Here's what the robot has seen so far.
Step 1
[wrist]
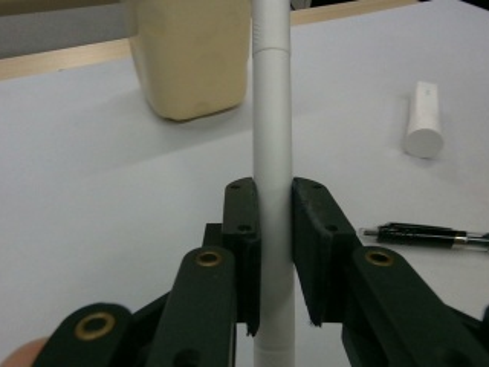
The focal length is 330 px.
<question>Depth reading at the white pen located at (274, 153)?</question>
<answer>9 centimeters.</answer>
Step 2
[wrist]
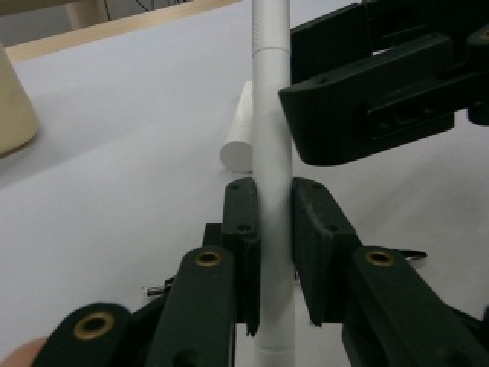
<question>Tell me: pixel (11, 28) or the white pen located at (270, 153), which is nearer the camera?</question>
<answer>The white pen located at (270, 153).</answer>
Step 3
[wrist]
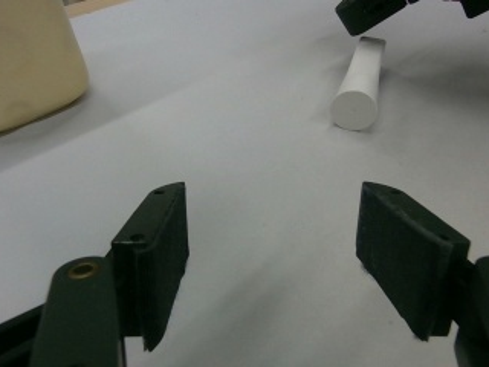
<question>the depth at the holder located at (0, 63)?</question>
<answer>17 centimeters.</answer>
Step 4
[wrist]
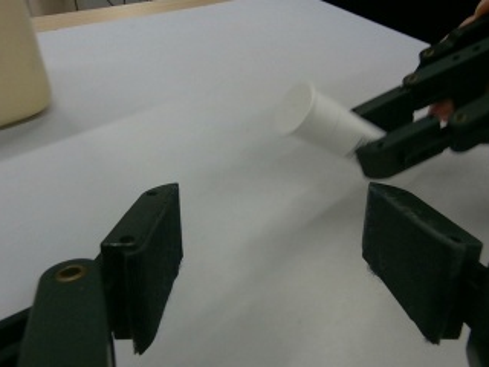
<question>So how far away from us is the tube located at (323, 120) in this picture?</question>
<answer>15 centimeters.</answer>
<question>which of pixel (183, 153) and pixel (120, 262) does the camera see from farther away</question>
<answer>Pixel (183, 153).</answer>
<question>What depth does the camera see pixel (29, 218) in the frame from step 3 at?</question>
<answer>16 centimeters.</answer>
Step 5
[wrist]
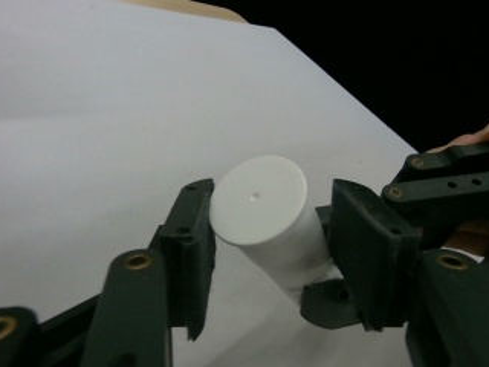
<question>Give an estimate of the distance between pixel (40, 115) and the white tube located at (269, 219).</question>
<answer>18 centimeters.</answer>
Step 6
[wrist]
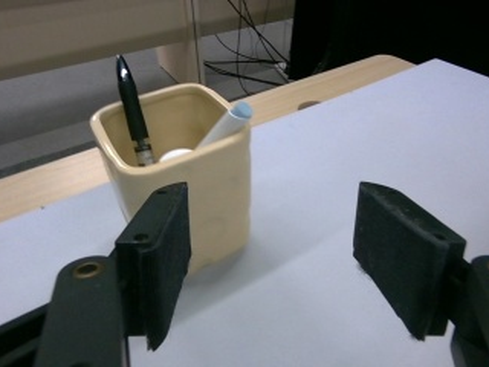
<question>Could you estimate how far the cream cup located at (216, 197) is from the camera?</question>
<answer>21 centimeters.</answer>
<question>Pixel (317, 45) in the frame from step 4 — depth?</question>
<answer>41 centimeters.</answer>
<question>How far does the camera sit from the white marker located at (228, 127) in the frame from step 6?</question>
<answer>19 centimeters.</answer>
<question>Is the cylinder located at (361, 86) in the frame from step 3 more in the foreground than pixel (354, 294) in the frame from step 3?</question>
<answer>No.</answer>
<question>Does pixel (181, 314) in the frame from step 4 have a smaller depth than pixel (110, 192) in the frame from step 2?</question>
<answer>Yes.</answer>
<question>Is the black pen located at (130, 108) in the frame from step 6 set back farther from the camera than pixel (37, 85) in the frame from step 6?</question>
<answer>No.</answer>
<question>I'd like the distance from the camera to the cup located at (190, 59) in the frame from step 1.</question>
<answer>24 centimeters.</answer>
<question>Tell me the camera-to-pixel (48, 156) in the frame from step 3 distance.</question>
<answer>19 centimeters.</answer>
